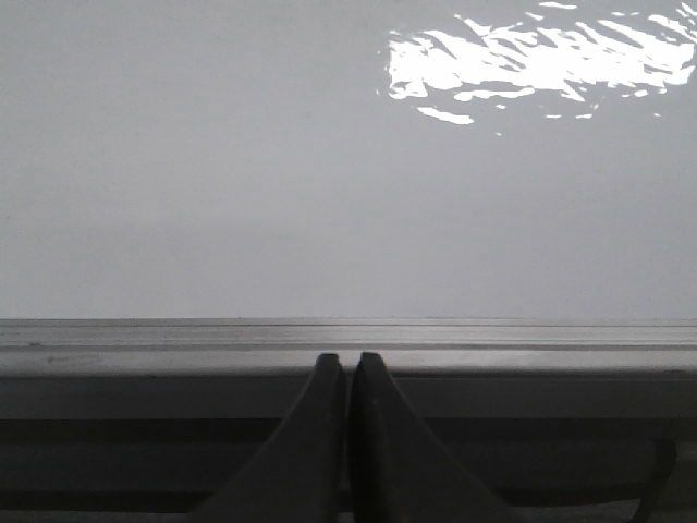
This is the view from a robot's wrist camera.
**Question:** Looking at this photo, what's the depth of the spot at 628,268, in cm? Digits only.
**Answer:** 19.5

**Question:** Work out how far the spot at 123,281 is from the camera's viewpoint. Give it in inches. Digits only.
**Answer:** 7.7

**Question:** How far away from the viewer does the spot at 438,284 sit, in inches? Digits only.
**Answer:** 7.8

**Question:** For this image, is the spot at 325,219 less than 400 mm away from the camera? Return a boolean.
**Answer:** true

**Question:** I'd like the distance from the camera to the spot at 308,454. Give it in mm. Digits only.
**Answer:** 75

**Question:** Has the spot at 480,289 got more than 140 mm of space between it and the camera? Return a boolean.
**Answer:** true

